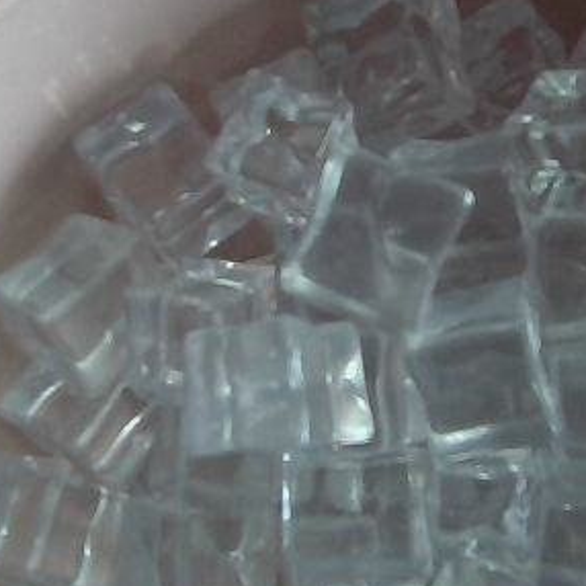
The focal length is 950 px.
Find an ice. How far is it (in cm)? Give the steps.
Location: (142, 150)
Endpoints: (118, 109), (210, 249)
Size in the image = √((210 − 118)² + (249 − 109)²) = 168 px
Actual size ≈ 2.9 cm
Distance from the camera = focal length × actual size / size in the image = 950 × 2.9 / 168 = 16.4 cm
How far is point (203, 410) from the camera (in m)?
0.149
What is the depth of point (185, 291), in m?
0.166
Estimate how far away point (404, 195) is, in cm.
14.4
